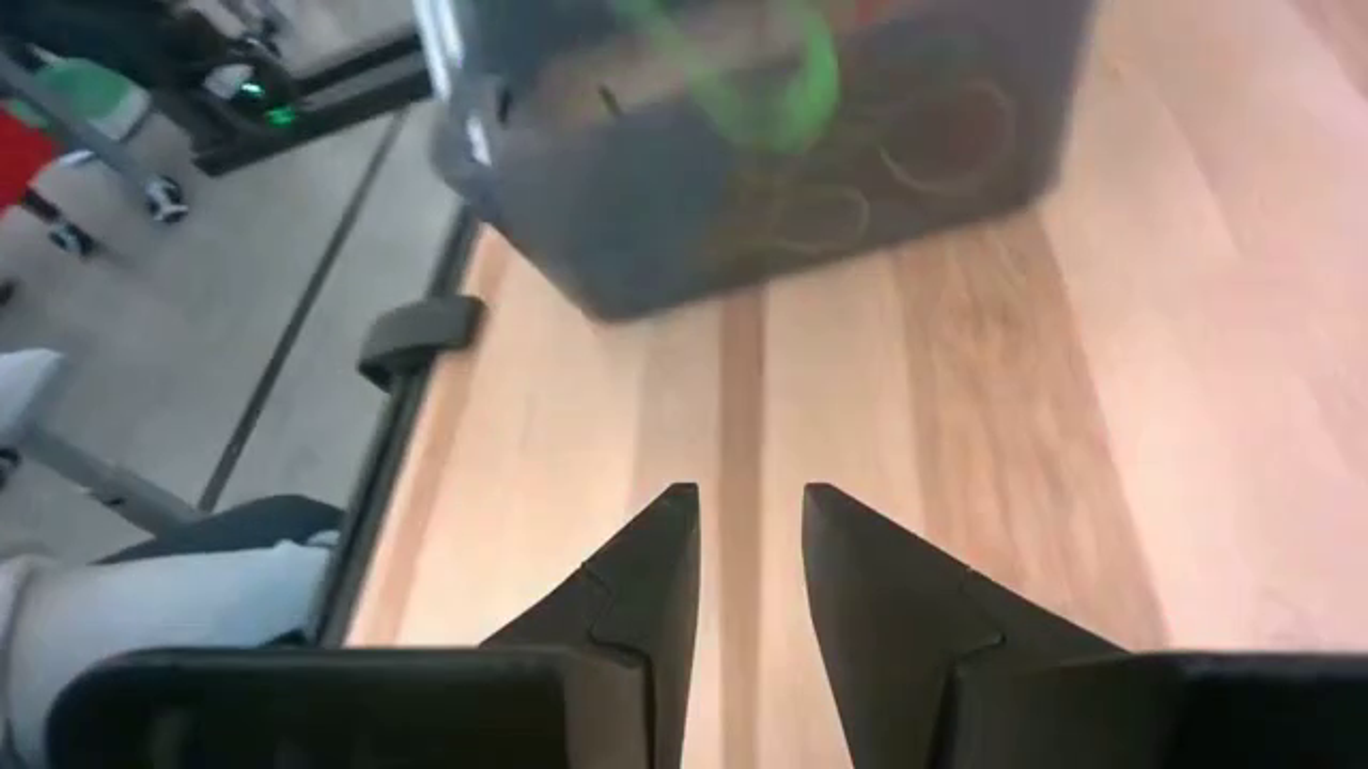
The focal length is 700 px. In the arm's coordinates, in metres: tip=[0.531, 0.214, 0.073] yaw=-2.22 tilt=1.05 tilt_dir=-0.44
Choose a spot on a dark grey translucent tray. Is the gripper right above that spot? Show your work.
Dark grey translucent tray: at (772, 129)
Going straight down, the gripper lands at: (846, 652)
Offset right in the image ≈ 0.008 m, ignoring height (the point only appears left of the landing spot because of the viewpoint)
Offset up in the image ≈ 0.127 m
Image right, in the arm's axes = (cos(yaw), sin(yaw)) = (cos(-2.22), sin(-2.22)) = (-0.605, -0.797)
Image up, in the arm's axes = (-sin(yaw), cos(yaw)) = (0.797, -0.605)
Move = offset right × image right + offset up × image up = 0.008 × (-0.605, -0.797) + 0.127 × (0.797, -0.605) = (0.096, -0.083) m
Target = tip + move = (0.531, 0.214) + (0.096, -0.083) = (0.627, 0.131) m
Distance to move = √(0.096² + (-0.083)²) = 0.127 m
Lined up (within 0.02 m)? 0.127 ≥ 0.02, so no
